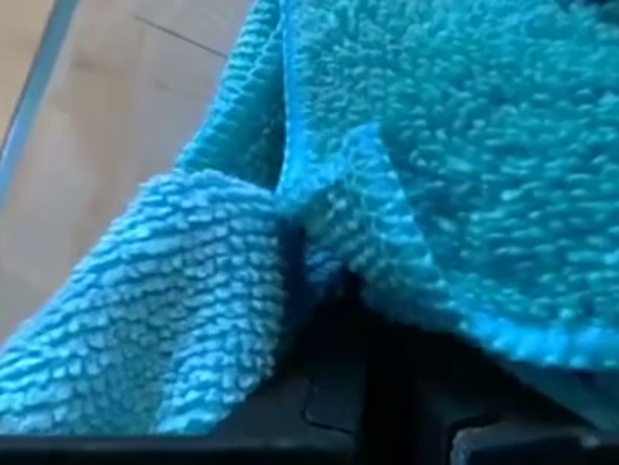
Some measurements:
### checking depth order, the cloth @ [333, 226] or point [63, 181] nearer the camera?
The cloth @ [333, 226]

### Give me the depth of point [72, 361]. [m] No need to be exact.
0.07m

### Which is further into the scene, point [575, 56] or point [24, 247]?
Point [24, 247]

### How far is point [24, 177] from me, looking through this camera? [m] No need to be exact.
0.14m

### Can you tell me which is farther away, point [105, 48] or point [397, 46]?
Point [105, 48]

